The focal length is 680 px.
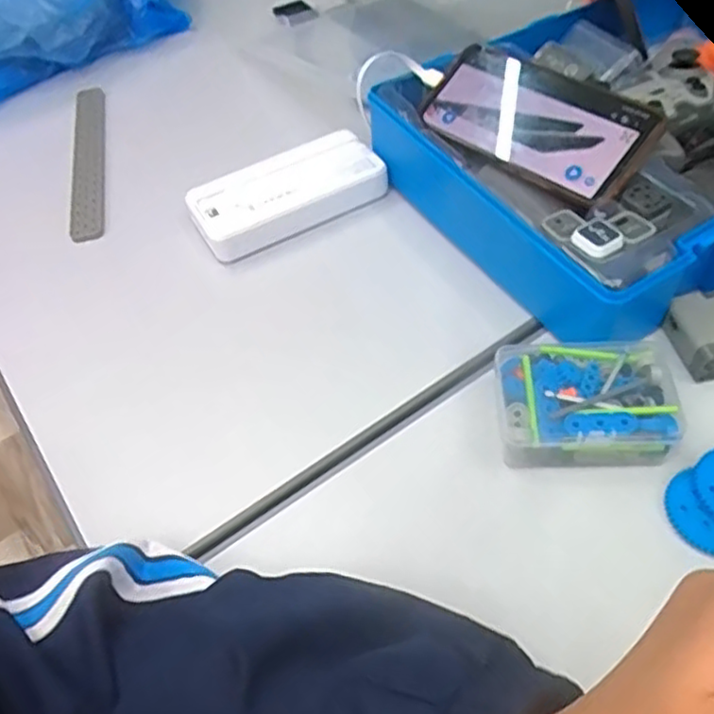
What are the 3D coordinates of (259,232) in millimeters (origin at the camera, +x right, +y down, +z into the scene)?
(-72, -92, 503)

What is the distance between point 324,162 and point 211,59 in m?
0.256

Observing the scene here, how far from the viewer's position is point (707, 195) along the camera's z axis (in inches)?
16.07

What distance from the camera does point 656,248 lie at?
15.76 inches

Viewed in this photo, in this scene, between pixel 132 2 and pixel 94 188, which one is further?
pixel 132 2

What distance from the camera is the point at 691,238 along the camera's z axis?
0.393 metres

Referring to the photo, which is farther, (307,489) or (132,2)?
(132,2)

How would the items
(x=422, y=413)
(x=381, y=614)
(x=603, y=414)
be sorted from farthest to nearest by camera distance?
1. (x=422, y=413)
2. (x=603, y=414)
3. (x=381, y=614)

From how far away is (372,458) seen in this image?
40.2cm

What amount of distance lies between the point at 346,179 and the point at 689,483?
0.311m

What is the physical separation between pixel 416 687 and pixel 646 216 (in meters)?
0.307

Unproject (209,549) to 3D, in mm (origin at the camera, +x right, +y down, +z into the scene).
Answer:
(-81, 105, 373)

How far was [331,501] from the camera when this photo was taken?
390 mm

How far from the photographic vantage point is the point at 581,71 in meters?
0.528

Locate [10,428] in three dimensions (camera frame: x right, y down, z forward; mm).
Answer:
(-612, 126, 1207)

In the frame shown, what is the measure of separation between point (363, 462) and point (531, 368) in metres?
0.111

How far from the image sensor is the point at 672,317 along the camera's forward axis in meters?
0.418

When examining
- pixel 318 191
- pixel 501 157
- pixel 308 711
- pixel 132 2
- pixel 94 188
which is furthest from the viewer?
pixel 132 2

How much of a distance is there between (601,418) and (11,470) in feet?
3.775

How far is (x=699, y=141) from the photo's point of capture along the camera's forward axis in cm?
46.7

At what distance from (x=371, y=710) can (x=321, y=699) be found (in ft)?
0.060

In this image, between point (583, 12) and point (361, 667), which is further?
point (583, 12)

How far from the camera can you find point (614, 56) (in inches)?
21.82
